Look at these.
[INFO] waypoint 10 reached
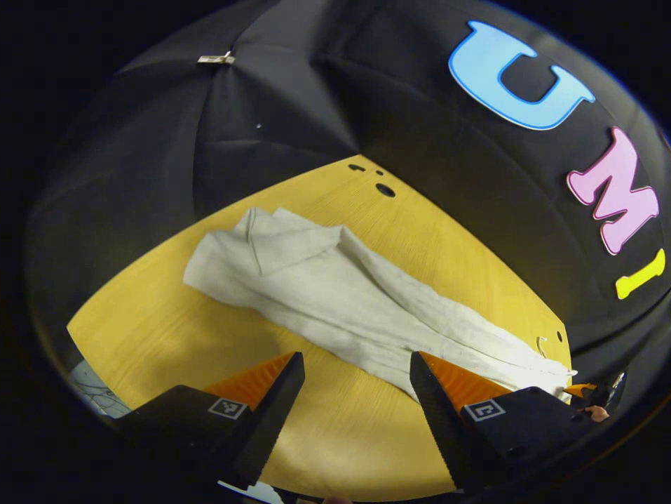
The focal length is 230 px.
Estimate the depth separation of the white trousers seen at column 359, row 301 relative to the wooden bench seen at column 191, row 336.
about 0.089 m
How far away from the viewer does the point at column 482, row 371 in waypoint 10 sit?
about 0.214 m
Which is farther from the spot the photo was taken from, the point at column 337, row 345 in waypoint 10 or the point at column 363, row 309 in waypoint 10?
the point at column 363, row 309 in waypoint 10
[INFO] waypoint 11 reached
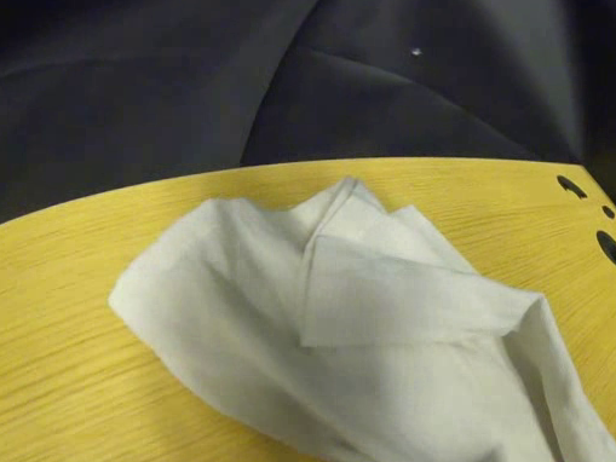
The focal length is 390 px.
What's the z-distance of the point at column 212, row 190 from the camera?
about 0.199 m
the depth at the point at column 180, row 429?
about 0.116 m
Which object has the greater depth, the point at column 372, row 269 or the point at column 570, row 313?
the point at column 570, row 313
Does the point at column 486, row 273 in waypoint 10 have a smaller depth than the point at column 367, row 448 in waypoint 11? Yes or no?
no
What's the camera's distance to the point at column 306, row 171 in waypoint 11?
about 0.232 m
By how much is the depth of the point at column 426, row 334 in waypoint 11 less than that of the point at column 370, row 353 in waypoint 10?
0.043 m
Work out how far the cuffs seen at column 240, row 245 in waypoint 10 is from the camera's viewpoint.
about 0.216 m
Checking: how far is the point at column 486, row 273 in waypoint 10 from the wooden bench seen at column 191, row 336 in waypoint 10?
about 0.536 m
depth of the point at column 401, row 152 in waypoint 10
about 0.542 m
